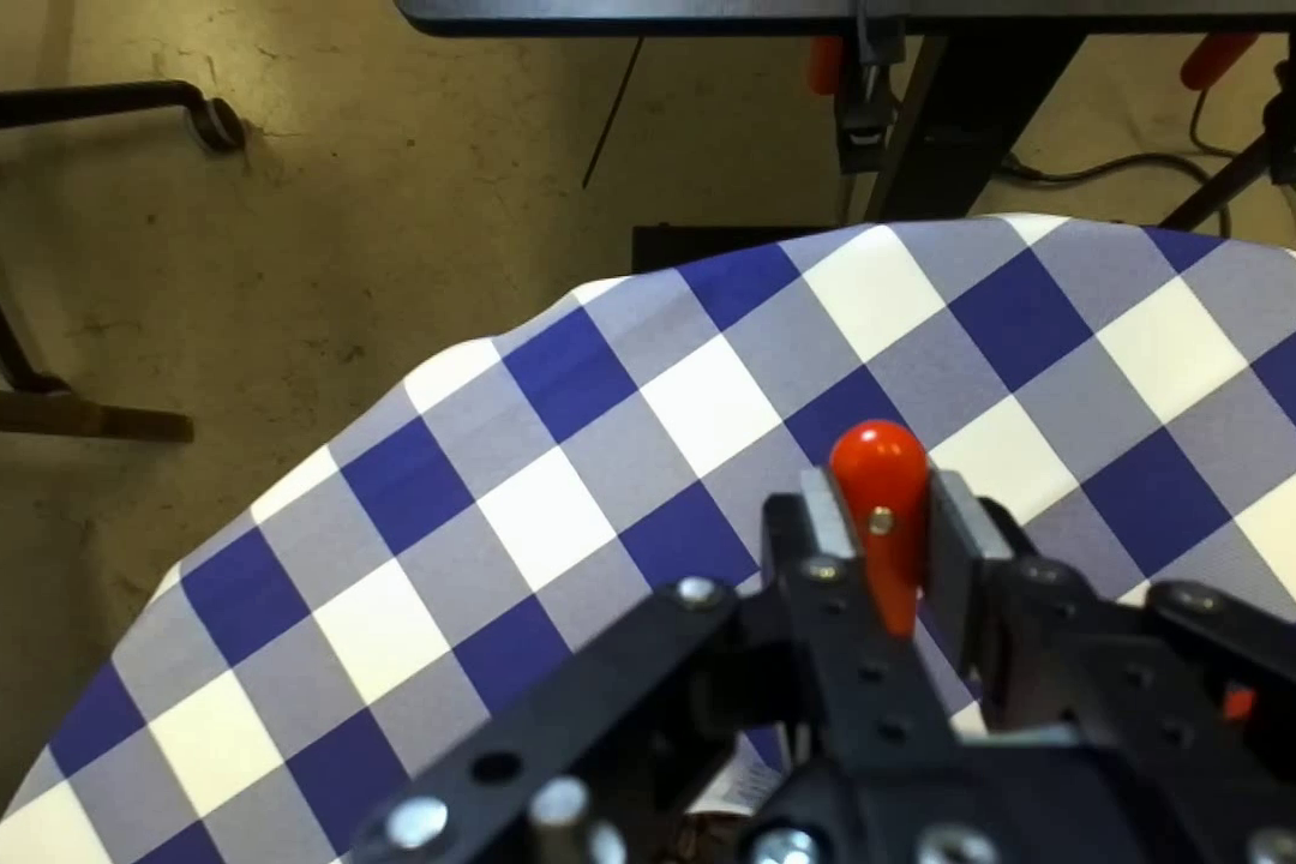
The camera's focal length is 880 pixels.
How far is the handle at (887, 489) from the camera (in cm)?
16.6
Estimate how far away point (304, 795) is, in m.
0.360
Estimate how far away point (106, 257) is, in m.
1.215
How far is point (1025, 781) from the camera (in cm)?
8.9
